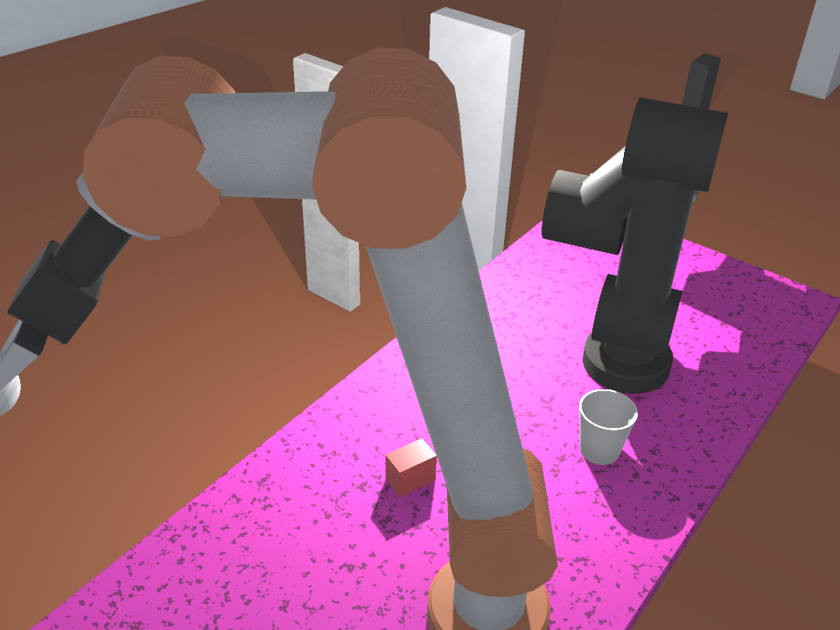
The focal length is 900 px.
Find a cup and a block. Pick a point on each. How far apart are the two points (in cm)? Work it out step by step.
Cup: at (606, 415), depth: about 127.3 cm
Block: at (410, 467), depth: about 117.6 cm
Gap across the image: about 28.1 cm
Depth gap = 127.3 - 117.6 = 9.7 cm
Total distance = sqrt(gap across the image^2 + depth gap^2) = sqrt(28.1^2 + 9.7^2) = 29.7 cm
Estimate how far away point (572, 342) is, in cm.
145.9
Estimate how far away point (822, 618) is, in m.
1.802
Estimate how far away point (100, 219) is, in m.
0.754
